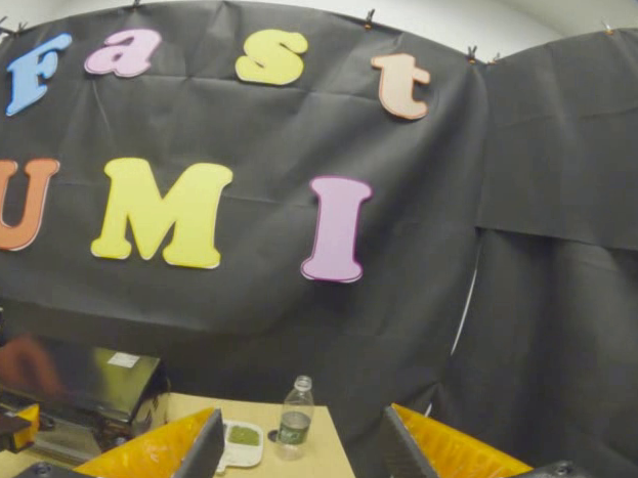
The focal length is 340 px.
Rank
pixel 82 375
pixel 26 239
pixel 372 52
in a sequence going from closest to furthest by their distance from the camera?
pixel 82 375 < pixel 26 239 < pixel 372 52

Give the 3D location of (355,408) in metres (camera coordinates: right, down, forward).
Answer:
(0.119, 0.570, 0.857)

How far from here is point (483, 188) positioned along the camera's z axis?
0.904 metres

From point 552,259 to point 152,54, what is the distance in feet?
3.995

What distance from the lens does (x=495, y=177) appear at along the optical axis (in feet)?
2.844

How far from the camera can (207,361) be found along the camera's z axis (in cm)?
76.2

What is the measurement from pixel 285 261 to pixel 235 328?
230 mm

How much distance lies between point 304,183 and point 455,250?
1.586 ft

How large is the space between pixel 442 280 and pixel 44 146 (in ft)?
4.039

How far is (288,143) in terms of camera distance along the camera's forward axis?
0.816 metres

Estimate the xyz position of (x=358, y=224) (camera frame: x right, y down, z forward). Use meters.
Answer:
(0.103, -0.043, 0.843)

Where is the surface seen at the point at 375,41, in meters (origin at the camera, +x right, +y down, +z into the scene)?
(0.191, -0.741, 0.873)

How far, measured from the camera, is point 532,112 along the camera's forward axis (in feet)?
2.417

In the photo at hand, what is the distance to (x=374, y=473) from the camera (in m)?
0.884

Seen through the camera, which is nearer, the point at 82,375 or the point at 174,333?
the point at 82,375

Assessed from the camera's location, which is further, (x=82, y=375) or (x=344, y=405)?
(x=344, y=405)

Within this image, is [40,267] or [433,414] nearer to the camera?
[40,267]

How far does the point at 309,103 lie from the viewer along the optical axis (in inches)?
32.61

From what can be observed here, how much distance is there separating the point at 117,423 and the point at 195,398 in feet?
1.321

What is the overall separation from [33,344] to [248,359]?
545 mm

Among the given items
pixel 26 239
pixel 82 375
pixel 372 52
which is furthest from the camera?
pixel 372 52

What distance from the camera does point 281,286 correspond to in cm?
80.6

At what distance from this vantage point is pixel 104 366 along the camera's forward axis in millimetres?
456
